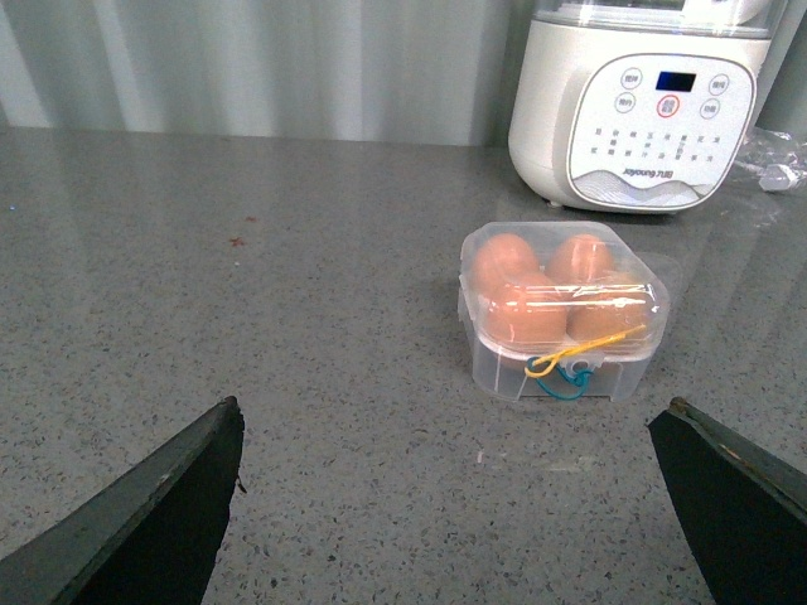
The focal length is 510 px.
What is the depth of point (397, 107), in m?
0.683
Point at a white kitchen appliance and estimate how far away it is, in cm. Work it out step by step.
Pixel: (637, 88)
Endpoints: (515, 106), (753, 106)
Size in pixels = 753 − 515 = 238 px
Real size ≈ 21.1 cm
Distance = focal length × real size ÷ size in pixels = 510 × 21.1 ÷ 238 = 45.2 cm
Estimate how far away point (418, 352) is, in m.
0.299
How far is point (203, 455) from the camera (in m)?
0.082
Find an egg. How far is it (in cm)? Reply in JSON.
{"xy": [506, 257], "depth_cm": 28.0}
